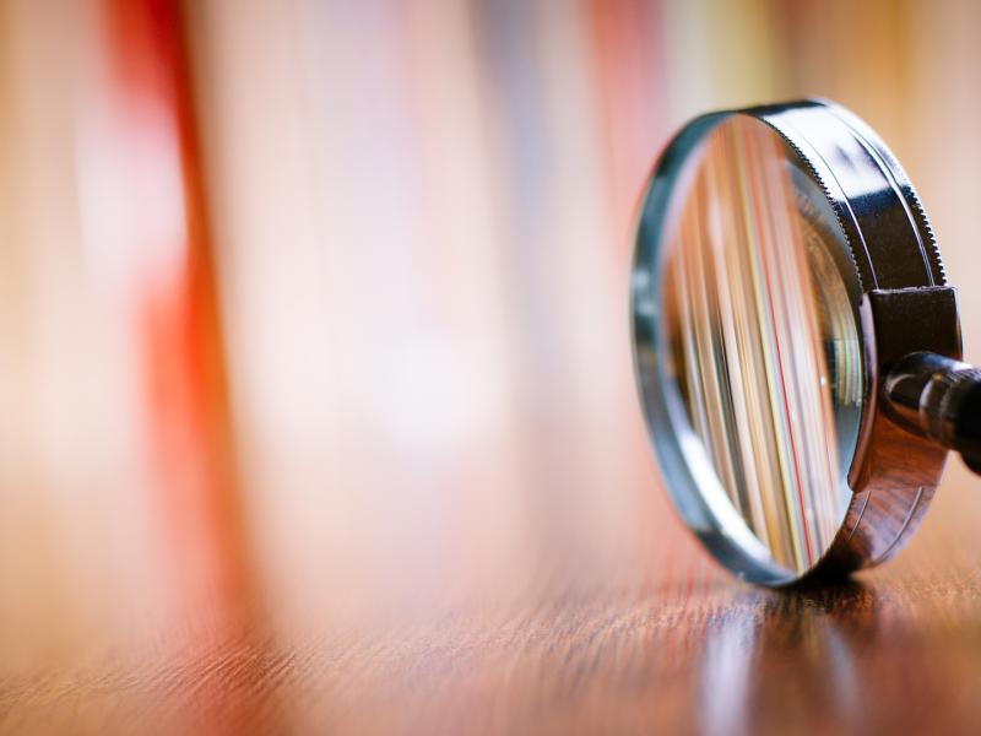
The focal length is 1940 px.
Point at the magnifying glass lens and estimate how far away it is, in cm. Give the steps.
Pixel: (764, 336)
Edges: (731, 115), (797, 572)
Size in the image = √((797 - 731)² + (572 - 115)²) = 462 px
Physical size ≈ 6.2 cm
Depth = focal length × physical size / size in the image = 1940 × 6.2 / 462 = 26.0 cm
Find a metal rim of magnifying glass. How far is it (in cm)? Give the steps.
Pixel: (884, 339)
Edges: (803, 578), (822, 99)
Size in the image = √((822 - 803)² + (578 - 99)²) = 479 px
Physical size ≈ 5.9 cm
Depth = focal length × physical size / size in the image = 1940 × 5.9 / 479 = 23.9 cm
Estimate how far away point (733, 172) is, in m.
0.27
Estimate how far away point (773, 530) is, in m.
0.26
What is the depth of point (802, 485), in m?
0.25
